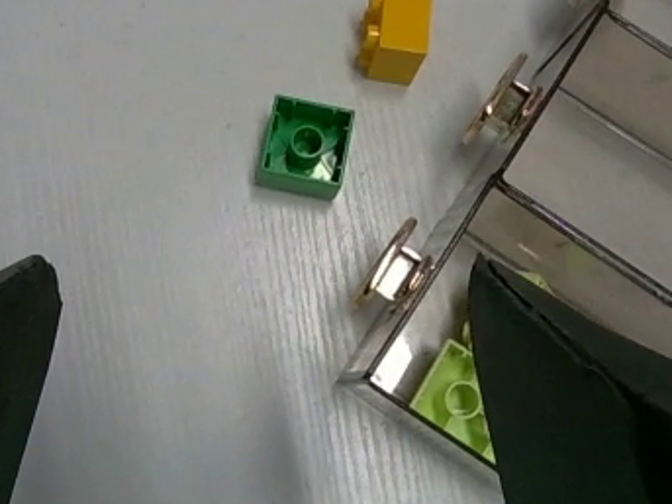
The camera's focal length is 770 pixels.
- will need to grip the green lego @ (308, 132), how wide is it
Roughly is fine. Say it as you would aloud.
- thirty-three millimetres
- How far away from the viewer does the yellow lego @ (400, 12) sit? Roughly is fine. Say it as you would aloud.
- three hundred one millimetres
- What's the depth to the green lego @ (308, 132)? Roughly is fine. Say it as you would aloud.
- two hundred ninety-eight millimetres
